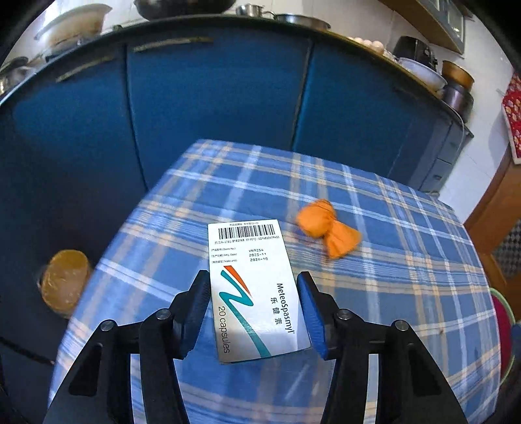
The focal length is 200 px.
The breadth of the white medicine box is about 4.9 centimetres.
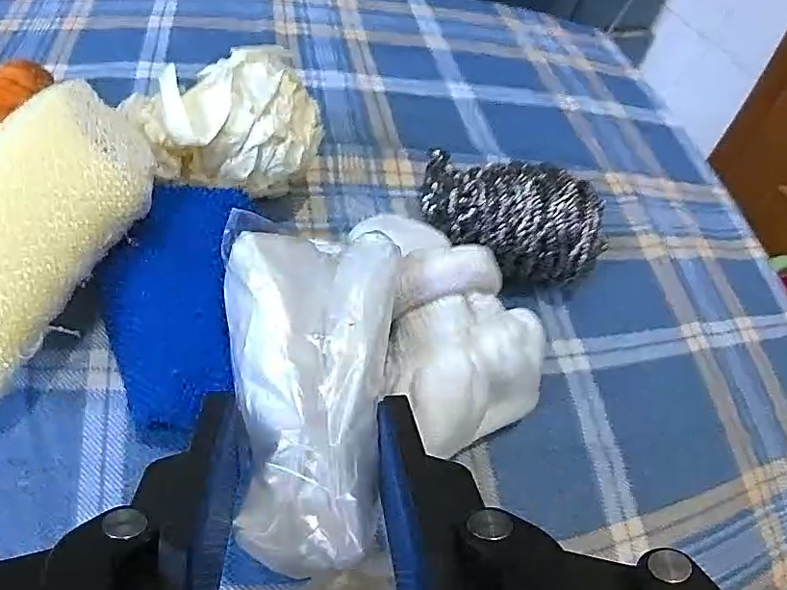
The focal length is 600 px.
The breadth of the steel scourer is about 4.2 centimetres.
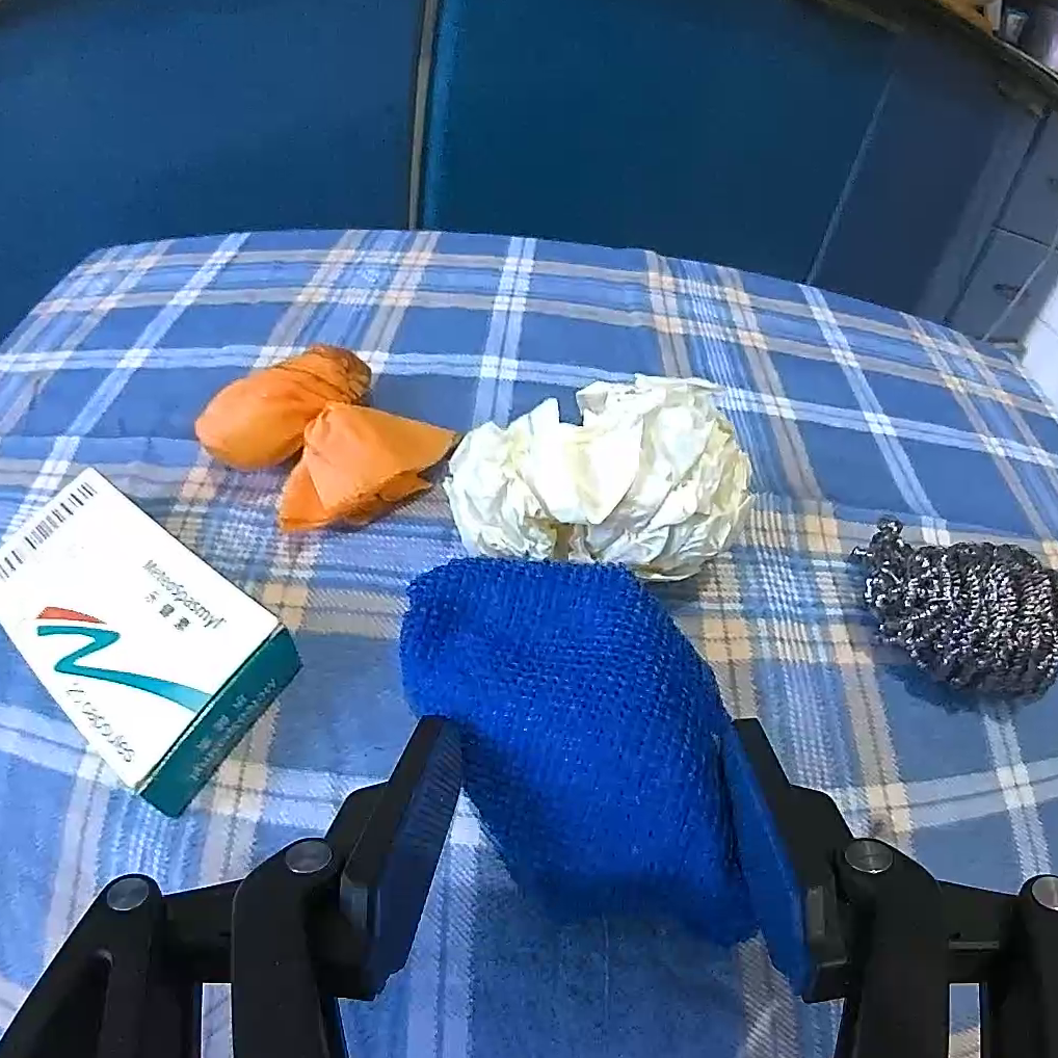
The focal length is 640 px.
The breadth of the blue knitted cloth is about 5.2 centimetres.
